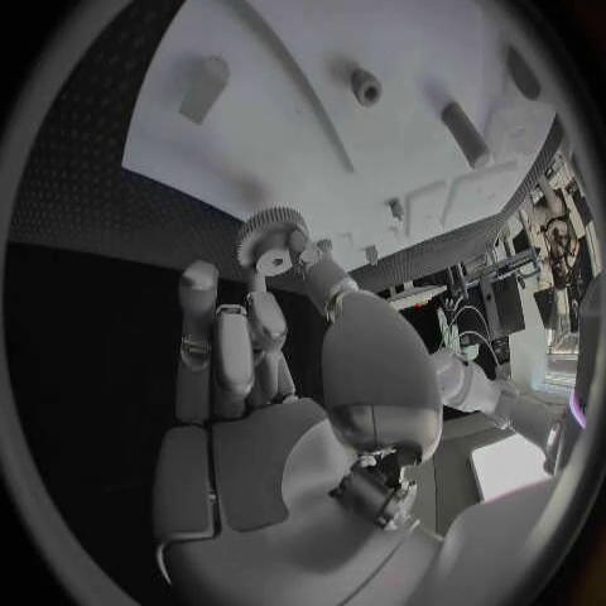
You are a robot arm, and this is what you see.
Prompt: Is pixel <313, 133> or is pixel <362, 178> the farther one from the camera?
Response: Pixel <362, 178>

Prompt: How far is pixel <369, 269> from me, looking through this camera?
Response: 39.8 cm

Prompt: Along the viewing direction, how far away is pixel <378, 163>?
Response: 10.9 cm

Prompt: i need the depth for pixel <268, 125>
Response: 8.3 cm

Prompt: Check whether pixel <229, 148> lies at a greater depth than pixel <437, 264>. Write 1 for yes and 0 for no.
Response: 0

